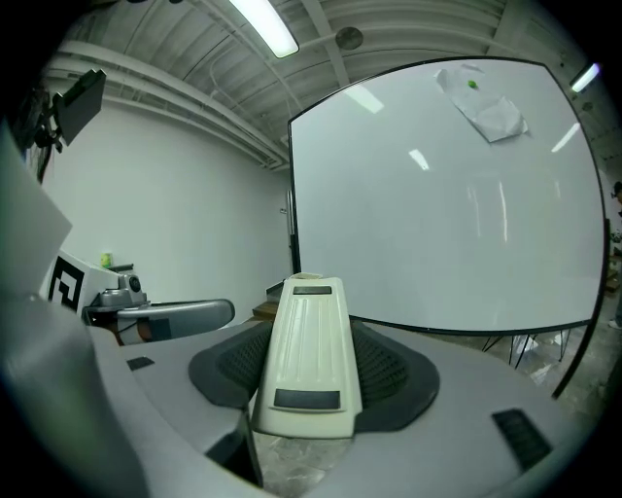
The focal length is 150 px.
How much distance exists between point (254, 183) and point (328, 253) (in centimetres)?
218.5

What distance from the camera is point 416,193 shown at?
0.344 meters

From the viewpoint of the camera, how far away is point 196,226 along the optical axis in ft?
4.455

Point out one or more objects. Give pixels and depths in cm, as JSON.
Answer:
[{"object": "whiteboard", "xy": [437, 195], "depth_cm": 31.0}, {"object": "cream eraser", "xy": [306, 355], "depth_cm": 7.3}]

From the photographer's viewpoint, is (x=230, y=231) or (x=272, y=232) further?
(x=272, y=232)

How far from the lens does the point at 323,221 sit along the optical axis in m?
0.544

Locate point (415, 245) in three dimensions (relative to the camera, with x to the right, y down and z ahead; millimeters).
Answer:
(290, -9, 362)

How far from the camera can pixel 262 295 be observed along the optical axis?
223.0 cm

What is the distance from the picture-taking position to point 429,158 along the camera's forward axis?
30.6 centimetres

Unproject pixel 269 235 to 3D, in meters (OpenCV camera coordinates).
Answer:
(-0.726, -0.222, 2.482)

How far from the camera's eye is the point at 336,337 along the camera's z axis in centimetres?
8.0

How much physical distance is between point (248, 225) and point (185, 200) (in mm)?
933

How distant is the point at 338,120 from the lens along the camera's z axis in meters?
0.450

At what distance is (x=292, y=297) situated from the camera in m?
0.101

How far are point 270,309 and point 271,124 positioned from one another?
2791 mm

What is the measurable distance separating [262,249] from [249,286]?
2.053 ft

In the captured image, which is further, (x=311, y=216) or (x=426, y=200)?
(x=311, y=216)

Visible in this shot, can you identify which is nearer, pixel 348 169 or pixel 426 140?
pixel 426 140
